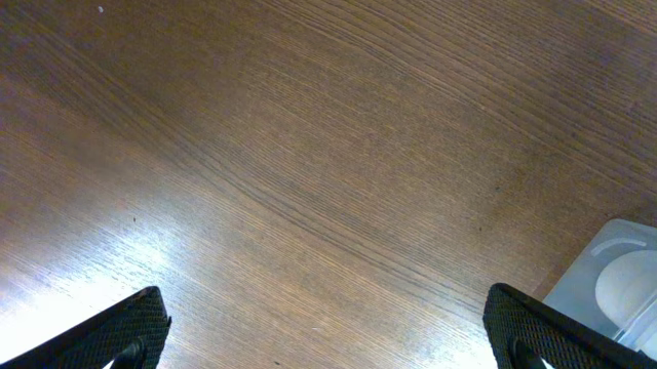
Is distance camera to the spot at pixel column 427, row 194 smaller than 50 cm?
Yes.
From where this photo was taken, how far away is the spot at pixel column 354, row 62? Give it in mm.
Close to 282 mm.
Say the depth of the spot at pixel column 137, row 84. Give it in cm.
It's about 31.5 cm away.
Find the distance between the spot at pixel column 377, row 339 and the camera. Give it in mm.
Depth: 321 mm.
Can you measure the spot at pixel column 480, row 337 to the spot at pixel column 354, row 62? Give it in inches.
Approximately 10.8 in.
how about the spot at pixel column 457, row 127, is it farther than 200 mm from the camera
Yes.
